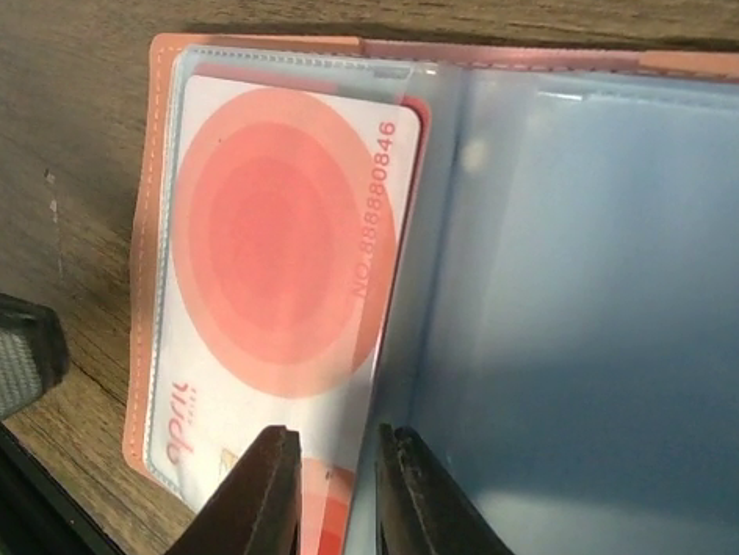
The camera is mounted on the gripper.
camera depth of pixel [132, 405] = 6.1 in
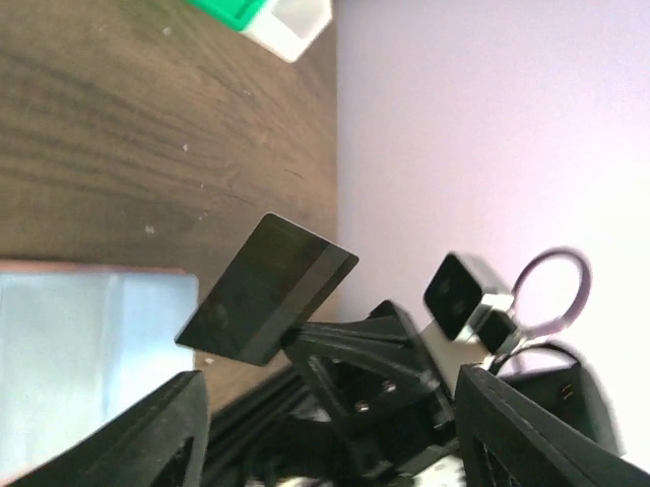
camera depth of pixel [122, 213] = 10.0 in
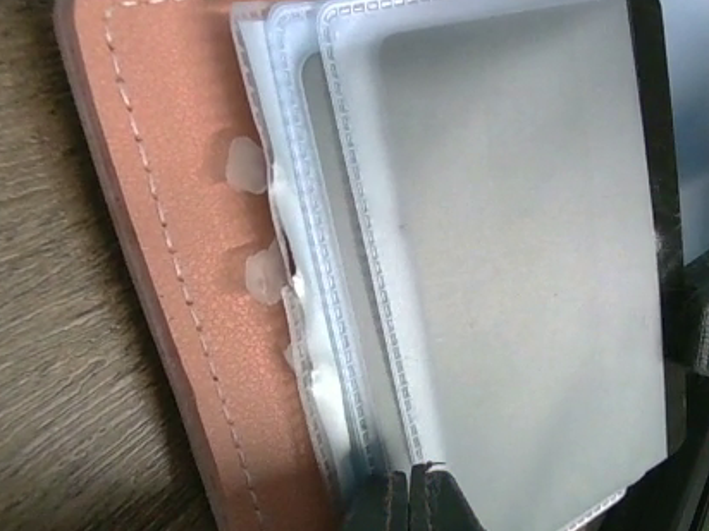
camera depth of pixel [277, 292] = 3.1 in
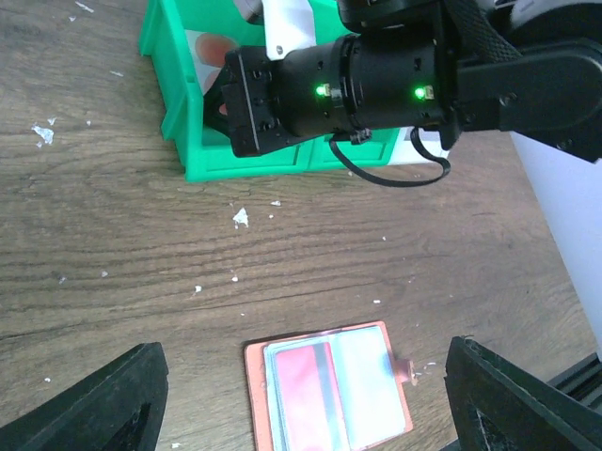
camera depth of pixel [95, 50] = 12.6 in
